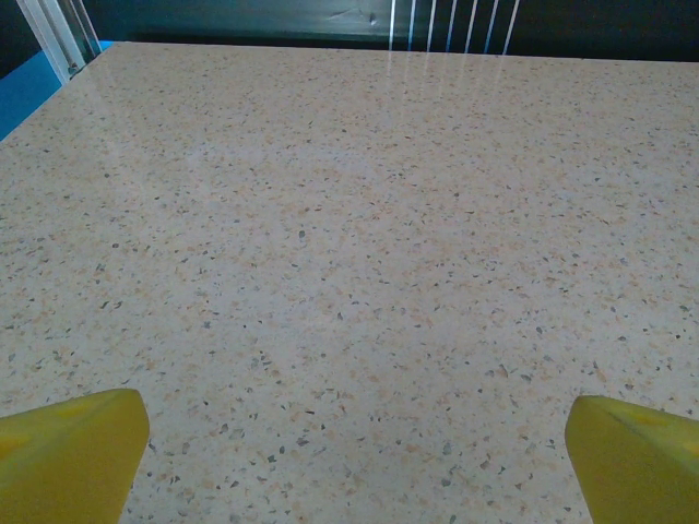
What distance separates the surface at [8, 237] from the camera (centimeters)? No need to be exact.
23 cm
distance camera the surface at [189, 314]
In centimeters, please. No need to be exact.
20 cm
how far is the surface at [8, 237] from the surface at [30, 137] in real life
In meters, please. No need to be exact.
0.11 m
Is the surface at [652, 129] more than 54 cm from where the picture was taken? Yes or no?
no
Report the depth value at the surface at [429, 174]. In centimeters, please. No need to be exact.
27 cm
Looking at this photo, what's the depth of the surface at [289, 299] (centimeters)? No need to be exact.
20 cm
